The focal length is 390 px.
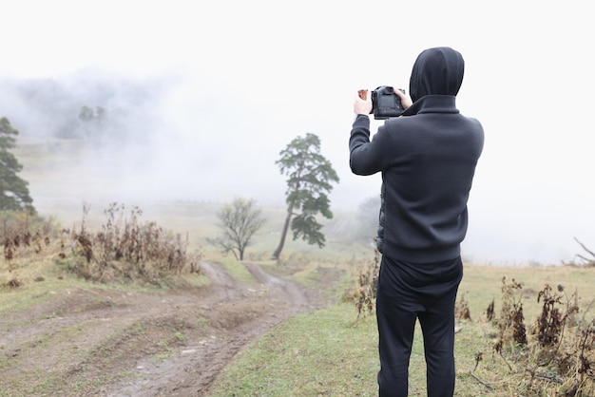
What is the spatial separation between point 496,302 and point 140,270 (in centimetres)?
1062

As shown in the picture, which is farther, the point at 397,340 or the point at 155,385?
the point at 155,385

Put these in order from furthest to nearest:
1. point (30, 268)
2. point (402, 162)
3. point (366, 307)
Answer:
point (30, 268)
point (366, 307)
point (402, 162)

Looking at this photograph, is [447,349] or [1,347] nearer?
[447,349]

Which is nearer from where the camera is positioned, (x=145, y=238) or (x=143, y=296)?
(x=143, y=296)

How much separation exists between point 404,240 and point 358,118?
2.62ft

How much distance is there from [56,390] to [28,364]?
2.78 feet

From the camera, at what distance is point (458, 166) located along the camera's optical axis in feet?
6.90

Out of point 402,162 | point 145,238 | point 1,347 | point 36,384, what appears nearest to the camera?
point 402,162

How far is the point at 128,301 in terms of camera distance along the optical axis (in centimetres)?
873

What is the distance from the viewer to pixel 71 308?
288 inches

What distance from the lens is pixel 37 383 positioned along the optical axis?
4078mm

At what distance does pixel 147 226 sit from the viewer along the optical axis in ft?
43.6

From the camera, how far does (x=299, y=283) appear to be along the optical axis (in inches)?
718

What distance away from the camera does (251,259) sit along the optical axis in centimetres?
3528

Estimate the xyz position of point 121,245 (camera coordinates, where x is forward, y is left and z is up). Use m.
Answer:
(11.08, 5.04, -1.34)

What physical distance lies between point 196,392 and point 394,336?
2.66m

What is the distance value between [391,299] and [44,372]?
4.20 m

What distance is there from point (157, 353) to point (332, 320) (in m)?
3.03

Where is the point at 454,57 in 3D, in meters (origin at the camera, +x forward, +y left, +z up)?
(2.11, -0.86, 0.77)

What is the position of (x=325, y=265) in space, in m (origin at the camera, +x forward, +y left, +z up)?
(26.19, -1.89, -4.53)

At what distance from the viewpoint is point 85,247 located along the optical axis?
9906 millimetres

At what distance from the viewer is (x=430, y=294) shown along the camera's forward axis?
2162mm
